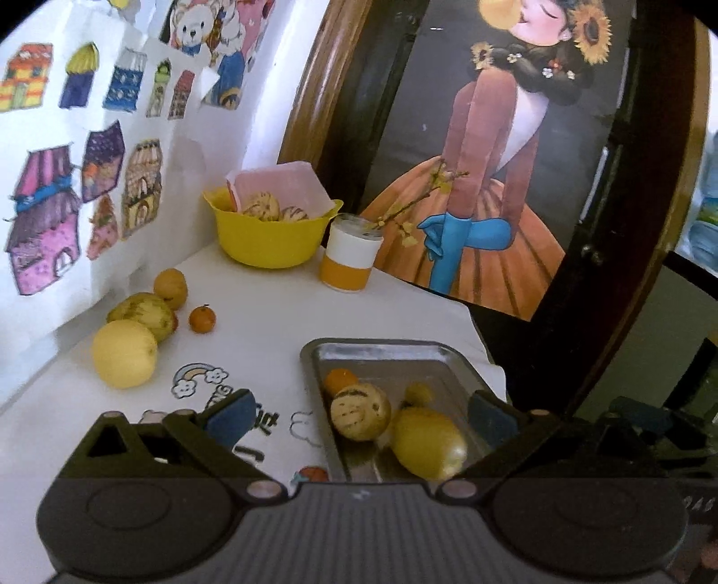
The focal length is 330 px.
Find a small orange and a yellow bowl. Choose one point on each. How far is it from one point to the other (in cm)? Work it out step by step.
Small orange: pixel (345, 376), depth ≈ 30.6 cm
Yellow bowl: pixel (252, 242), depth ≈ 44.0 cm
Difference in the image plane ≈ 20.7 cm
Depth difference = 44.0 − 30.6 = 13.4 cm
Total distance = √(difference in the image plane² + depth difference²) = √(20.7² + 13.4²) = 24.7 cm
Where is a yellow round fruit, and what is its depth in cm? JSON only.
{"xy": [123, 347], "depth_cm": 20.7}
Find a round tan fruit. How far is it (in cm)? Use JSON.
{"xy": [170, 285], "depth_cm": 32.2}
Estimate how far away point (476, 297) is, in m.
0.905
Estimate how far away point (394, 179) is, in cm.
77.1
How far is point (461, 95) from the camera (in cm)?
66.1
